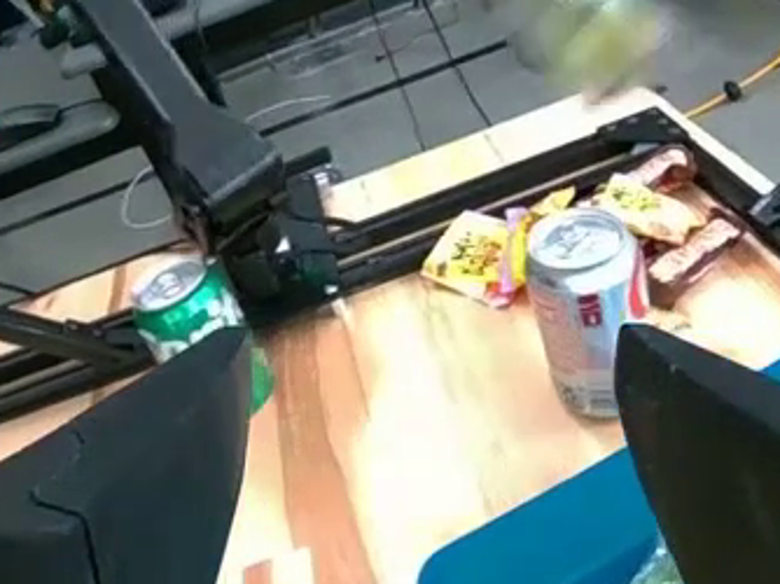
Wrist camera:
the green can left-right relation to gripper:
left
depth of the green can (centimeters):
50.0
